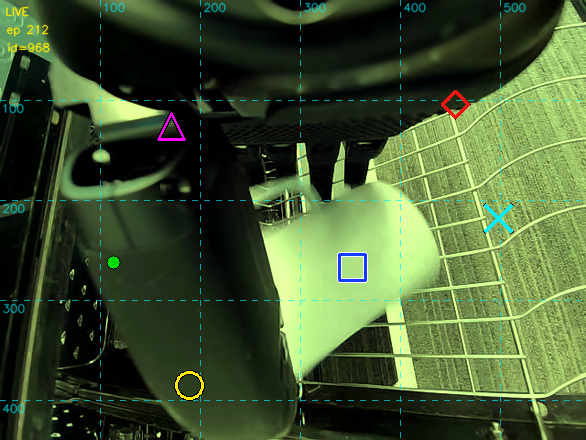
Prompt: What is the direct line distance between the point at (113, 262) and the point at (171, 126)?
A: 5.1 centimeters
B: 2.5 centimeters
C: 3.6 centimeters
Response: B

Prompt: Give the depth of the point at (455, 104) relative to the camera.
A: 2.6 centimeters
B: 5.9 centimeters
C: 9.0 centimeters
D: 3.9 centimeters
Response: B

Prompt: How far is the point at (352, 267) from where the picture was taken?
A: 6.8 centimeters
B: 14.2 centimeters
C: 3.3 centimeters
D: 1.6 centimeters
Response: B

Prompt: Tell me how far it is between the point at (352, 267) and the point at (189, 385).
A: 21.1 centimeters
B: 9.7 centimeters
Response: B

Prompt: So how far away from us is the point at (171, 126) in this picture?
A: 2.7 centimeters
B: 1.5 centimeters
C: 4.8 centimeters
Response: C

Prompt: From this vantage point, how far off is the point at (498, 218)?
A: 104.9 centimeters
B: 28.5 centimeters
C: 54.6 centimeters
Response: C

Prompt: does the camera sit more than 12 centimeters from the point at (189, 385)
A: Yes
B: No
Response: B

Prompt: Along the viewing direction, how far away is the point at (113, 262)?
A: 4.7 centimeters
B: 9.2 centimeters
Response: A

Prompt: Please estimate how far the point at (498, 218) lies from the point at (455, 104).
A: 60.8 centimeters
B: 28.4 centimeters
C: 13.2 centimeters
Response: A

